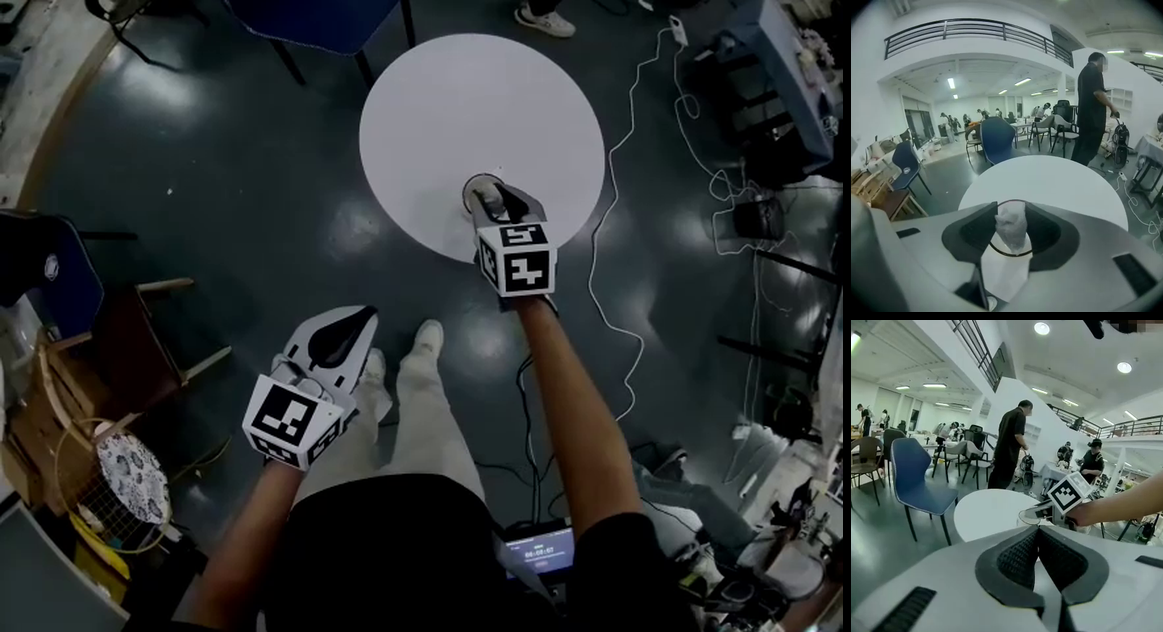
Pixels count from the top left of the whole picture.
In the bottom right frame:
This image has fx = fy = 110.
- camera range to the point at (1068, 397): 6.63 m
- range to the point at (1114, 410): 4.66 m
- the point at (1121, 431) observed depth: 3.71 m
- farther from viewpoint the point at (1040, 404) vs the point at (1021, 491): the point at (1040, 404)
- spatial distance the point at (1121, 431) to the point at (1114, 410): 2.68 m
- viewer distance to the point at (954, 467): 3.21 m
